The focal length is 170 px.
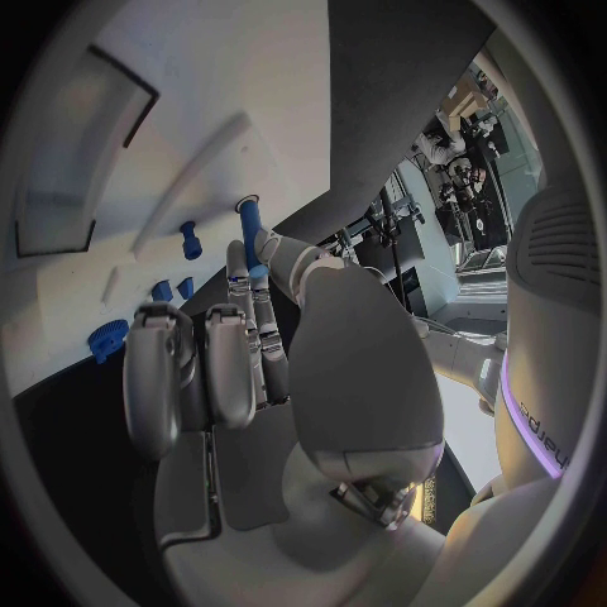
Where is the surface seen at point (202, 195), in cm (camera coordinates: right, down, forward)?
(-6.0, -5.4, 8.8)

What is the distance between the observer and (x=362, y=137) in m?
0.136

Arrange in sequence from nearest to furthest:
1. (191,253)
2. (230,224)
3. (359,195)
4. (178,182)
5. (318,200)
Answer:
(178,182), (191,253), (230,224), (318,200), (359,195)

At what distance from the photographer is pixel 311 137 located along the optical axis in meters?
0.102

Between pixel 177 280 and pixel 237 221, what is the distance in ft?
0.301

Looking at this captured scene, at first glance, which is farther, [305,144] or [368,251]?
[368,251]

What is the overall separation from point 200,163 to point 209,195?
0.023 metres

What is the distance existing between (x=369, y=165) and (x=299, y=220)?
133 millimetres

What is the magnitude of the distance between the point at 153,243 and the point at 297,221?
0.737 feet

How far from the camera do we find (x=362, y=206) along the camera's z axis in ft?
1.352

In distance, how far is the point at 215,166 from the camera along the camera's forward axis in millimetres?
75

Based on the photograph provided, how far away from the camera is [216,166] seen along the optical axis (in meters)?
0.076

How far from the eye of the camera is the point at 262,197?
0.134m

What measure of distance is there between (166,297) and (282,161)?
0.150m

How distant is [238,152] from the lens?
0.253 ft

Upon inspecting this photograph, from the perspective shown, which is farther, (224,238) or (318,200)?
(318,200)

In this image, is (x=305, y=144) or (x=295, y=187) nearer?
(x=305, y=144)

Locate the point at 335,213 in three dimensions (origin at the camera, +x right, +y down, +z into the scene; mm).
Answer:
(81, -160, 349)

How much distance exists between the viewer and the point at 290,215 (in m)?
0.229

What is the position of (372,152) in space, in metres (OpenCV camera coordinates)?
(0.093, -0.155, 0.172)

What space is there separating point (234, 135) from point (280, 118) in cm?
2.9

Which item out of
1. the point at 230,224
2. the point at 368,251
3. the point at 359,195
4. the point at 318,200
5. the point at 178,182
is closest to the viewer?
the point at 178,182

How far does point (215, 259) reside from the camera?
197 mm
